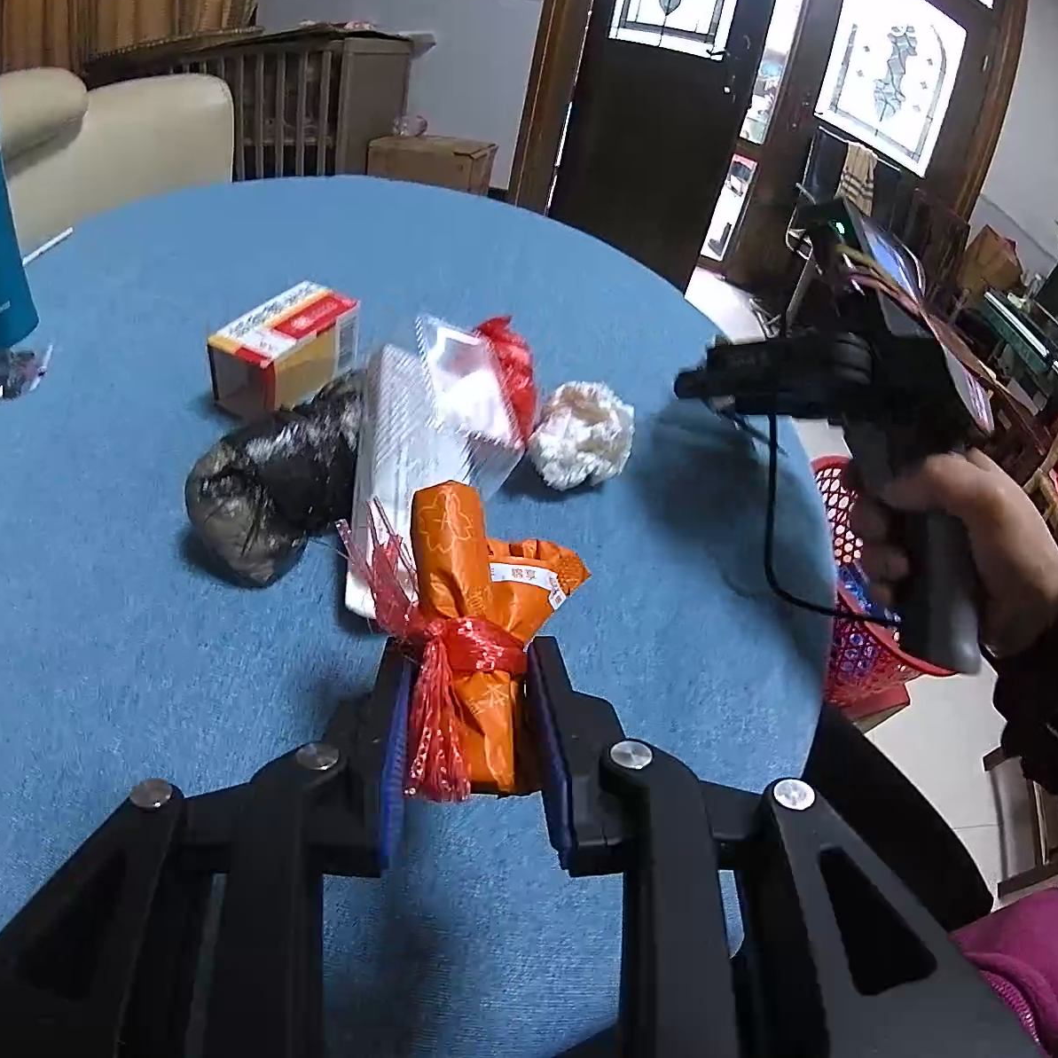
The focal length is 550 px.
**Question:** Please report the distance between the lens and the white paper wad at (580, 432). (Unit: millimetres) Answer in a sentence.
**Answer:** In this image, the depth of the white paper wad at (580, 432) is roughly 265 mm.

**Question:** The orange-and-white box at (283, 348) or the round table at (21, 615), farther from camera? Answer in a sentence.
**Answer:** Of the orange-and-white box at (283, 348) and the round table at (21, 615), the more remote from the camera is the orange-and-white box.

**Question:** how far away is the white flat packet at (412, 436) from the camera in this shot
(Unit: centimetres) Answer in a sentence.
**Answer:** The camera sees the white flat packet at (412, 436) at a depth of 21.8 cm.

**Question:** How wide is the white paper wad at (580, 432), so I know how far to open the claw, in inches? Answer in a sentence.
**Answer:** The white paper wad at (580, 432) has a width of 1.9 in.

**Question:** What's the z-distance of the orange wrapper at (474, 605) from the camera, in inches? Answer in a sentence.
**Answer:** Relative to the camera, the orange wrapper at (474, 605) sits at a depth of 4.0 in.

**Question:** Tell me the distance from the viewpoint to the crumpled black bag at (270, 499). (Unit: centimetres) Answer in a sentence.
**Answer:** From the lens, the crumpled black bag at (270, 499) is about 20.8 cm away.

